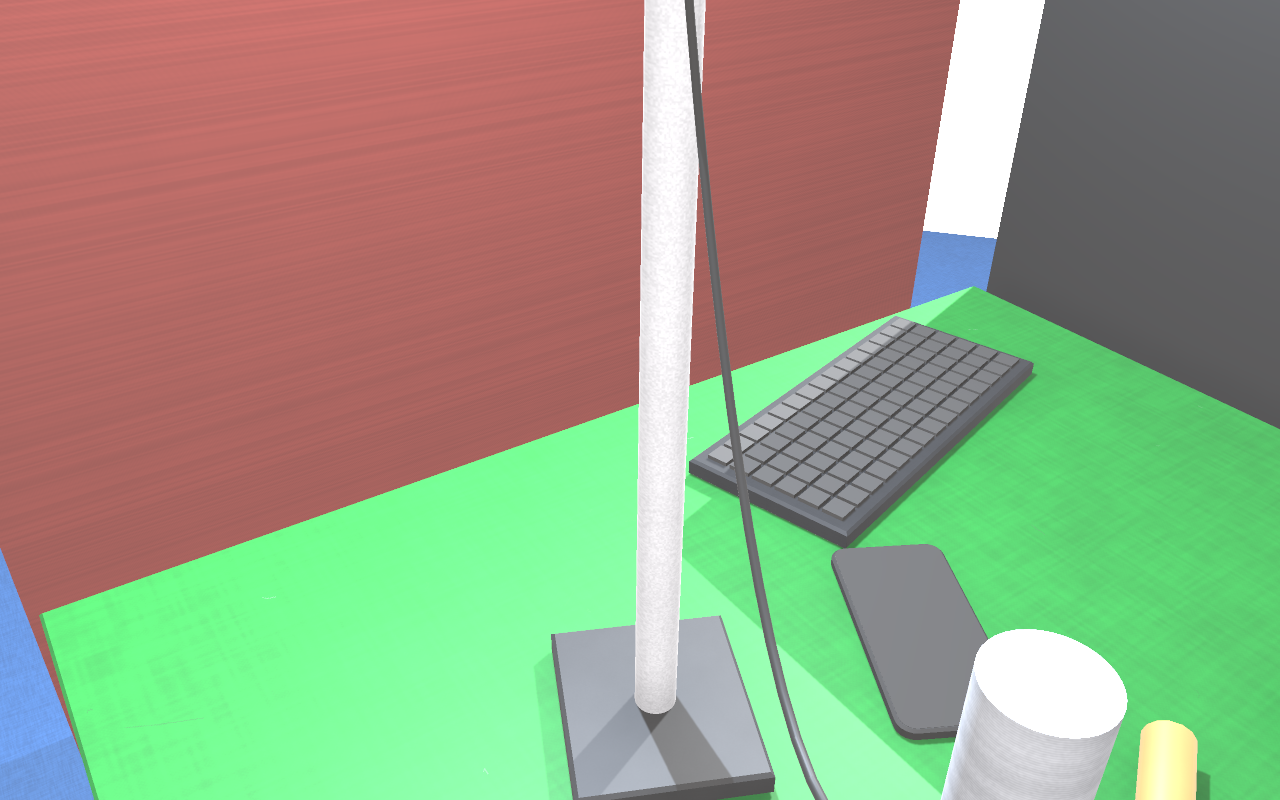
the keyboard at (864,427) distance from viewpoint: 799 mm
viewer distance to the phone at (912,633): 628 mm
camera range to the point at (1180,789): 515 mm
